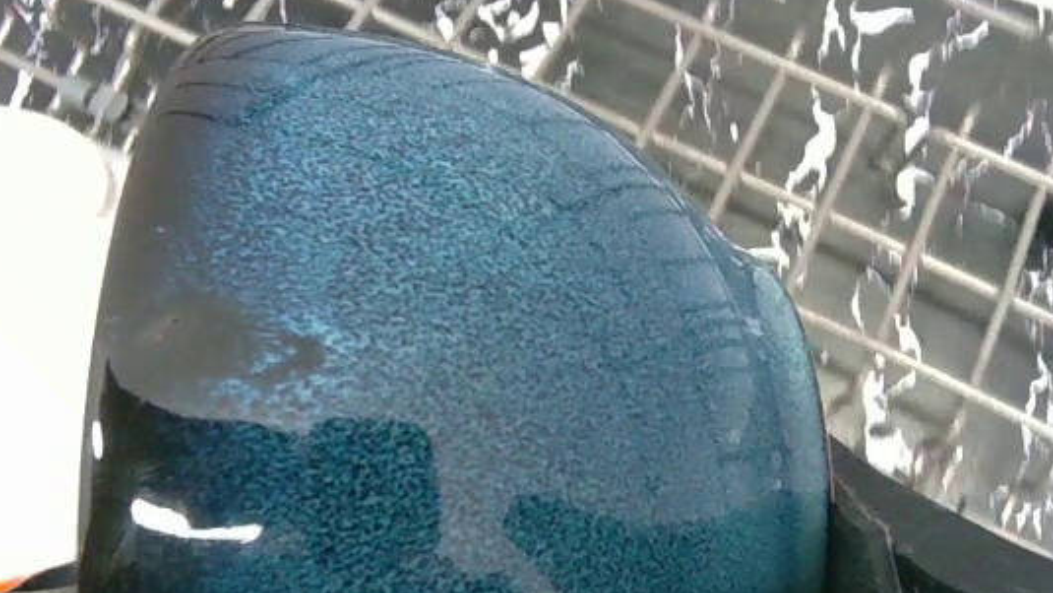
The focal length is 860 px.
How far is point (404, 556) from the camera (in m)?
0.068
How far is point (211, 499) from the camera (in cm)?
6.4
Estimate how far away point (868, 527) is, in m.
0.091
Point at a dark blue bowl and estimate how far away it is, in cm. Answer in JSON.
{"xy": [445, 420], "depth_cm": 7.1}
